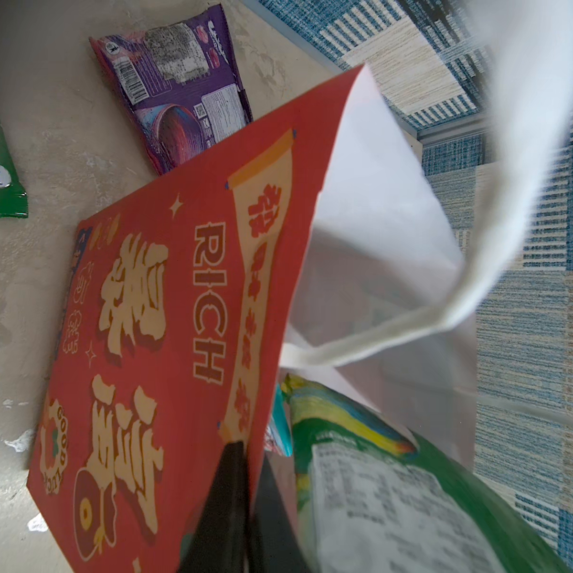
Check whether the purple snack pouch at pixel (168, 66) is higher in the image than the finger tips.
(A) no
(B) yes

(B)

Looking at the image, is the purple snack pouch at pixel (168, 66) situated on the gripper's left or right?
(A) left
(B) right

(A)

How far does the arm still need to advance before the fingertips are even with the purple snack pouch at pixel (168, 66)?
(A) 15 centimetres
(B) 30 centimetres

(B)

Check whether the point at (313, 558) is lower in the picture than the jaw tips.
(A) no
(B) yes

(B)

